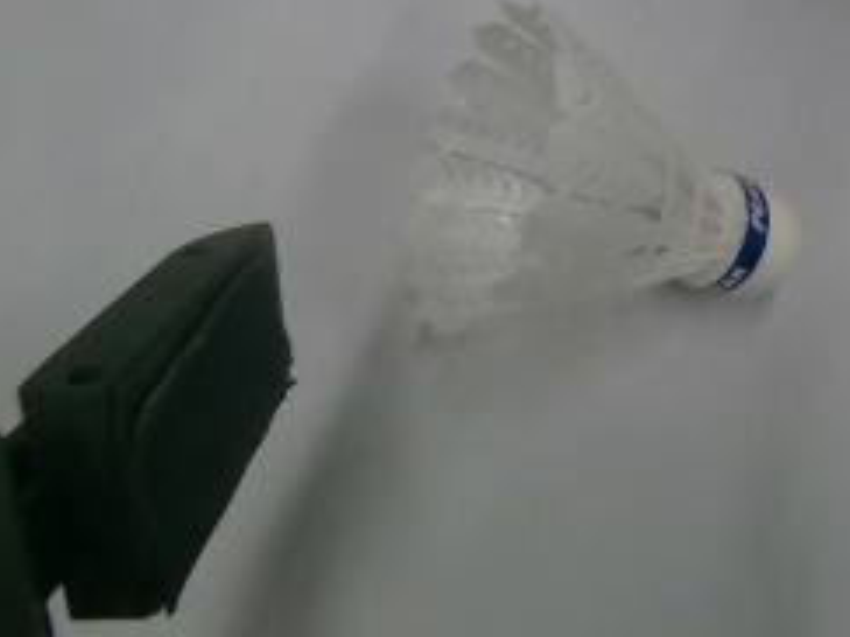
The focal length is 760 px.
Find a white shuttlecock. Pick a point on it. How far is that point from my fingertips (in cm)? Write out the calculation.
Where the fingertips would meet: at (573, 267), depth ≈ 11.4 cm
White shuttlecock: at (571, 211), depth ≈ 12.2 cm
Ahead = object depth - fingertip depth = 12.2 - 11.4 = 0.8 cm
Right of the fingertips ≈ 0.1 cm
Down from the fingertips ≈ -0.8 cm
Distance = √(ahead² + right² + down²) = √(0.8² + 0.1² + (-0.8)²) = 1.1 cm
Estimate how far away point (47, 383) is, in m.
0.062
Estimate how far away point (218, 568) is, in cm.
13.6
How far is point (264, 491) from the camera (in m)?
0.142
